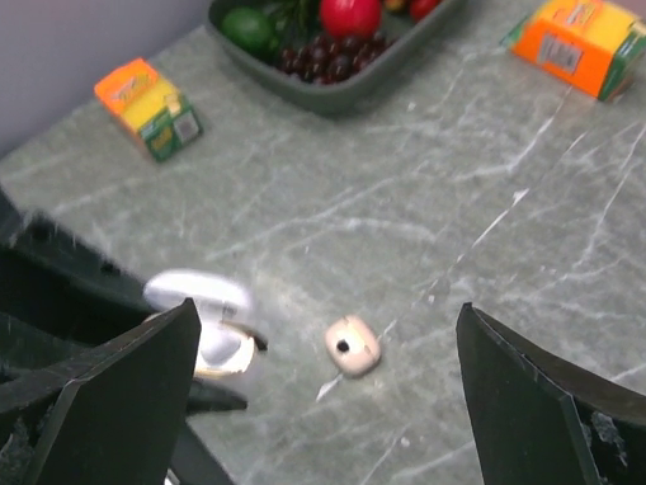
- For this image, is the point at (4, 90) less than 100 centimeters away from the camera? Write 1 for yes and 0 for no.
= 1
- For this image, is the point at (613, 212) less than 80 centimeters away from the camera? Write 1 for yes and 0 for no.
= 1
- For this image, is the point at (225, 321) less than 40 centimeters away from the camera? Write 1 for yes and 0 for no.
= 1
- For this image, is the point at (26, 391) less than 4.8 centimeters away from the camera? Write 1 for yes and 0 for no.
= 0
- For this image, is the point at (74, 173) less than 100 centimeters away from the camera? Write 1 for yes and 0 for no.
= 1
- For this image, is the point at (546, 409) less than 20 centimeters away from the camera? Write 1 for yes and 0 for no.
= 1
